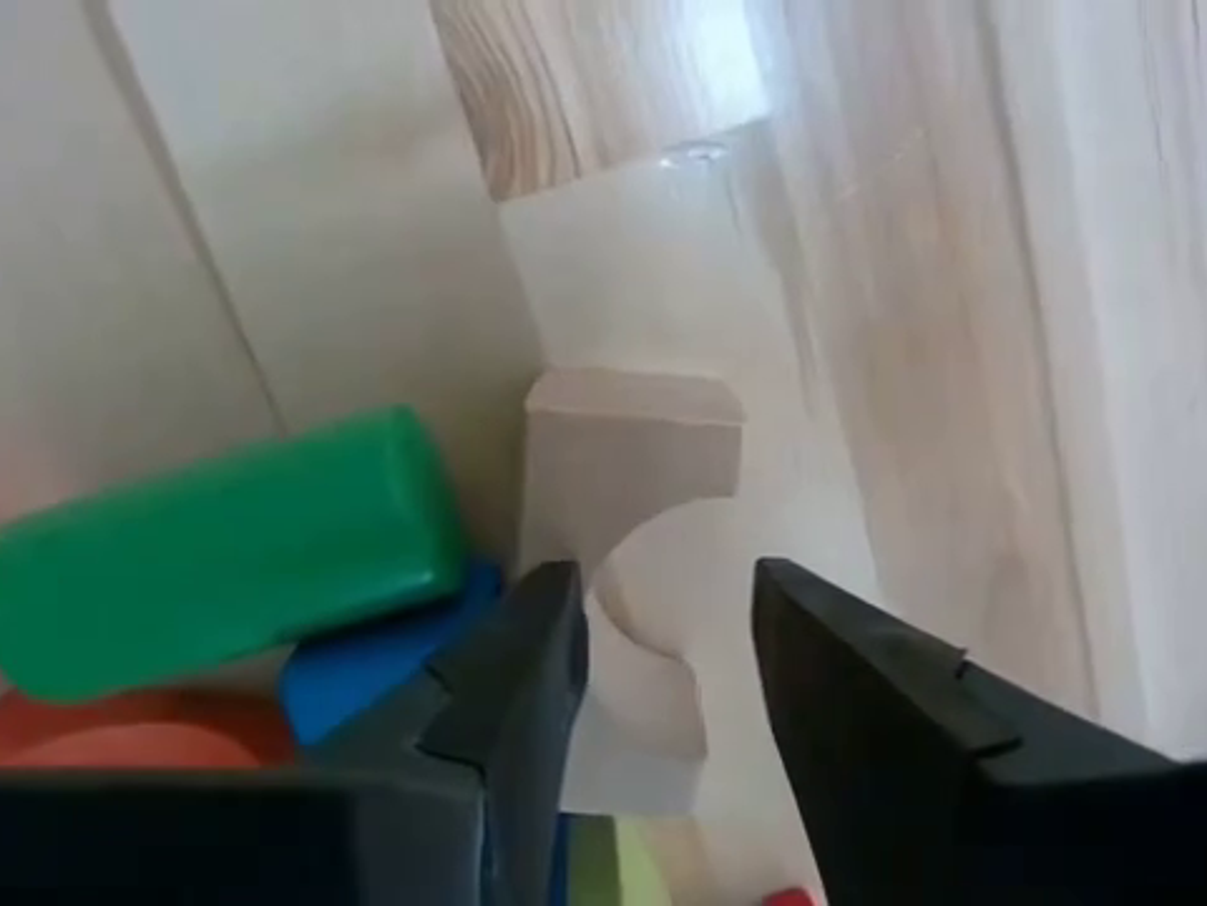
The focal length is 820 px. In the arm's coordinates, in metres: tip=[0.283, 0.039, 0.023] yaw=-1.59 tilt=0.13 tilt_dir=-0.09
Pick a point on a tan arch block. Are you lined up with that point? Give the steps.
Tan arch block: pixel (632, 514)
Spot straight below the gripper: (653, 529)
Offset right in the image: about -0.005 m
Offset up in the image: about 0.011 m
Image right, in the arm's axes = (cos(yaw), sin(yaw)) = (cos(-1.59), sin(-1.59)) = (-0.019, -1.000)
Image up, in the arm's axes = (-sin(yaw), cos(yaw)) = (1.000, -0.019)
Move = offset right * image right + offset up * image up = -0.005 * (-0.019, -1.000) + 0.011 * (1.000, -0.019) = (0.011, 0.005) m
New position = tip + move = (0.283, 0.039) + (0.011, 0.005) = (0.294, 0.044) m
Length of the move = sqrt(0.011^2 + 0.005^2) = 0.012 m
Lined up (within 0.02 m)? 0.012 < 0.02, so yes
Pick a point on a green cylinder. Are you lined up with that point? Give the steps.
Green cylinder: pixel (217, 559)
Spot straight below the gripper: (653, 529)
Offset right in the image: about -0.062 m
Offset up in the image: about 0.005 m (as if seen from straight overhead; perspective puts the point's pixel below the landing spot)
Image right, in the arm's axes = (cos(yaw), sin(yaw)) = (cos(-1.59), sin(-1.59)) = (-0.019, -1.000)
Image up, in the arm's axes = (-sin(yaw), cos(yaw)) = (1.000, -0.019)
Move = offset right * image right + offset up * image up = -0.062 * (-0.019, -1.000) + 0.005 * (1.000, -0.019) = (0.006, 0.062) m
New position = tip + move = (0.283, 0.039) + (0.006, 0.062) = (0.289, 0.101) m
Length of the move = sqrt(0.006^2 + 0.062^2) = 0.062 m
Lined up (within 0.02 m)? 0.062 >= 0.02, so no
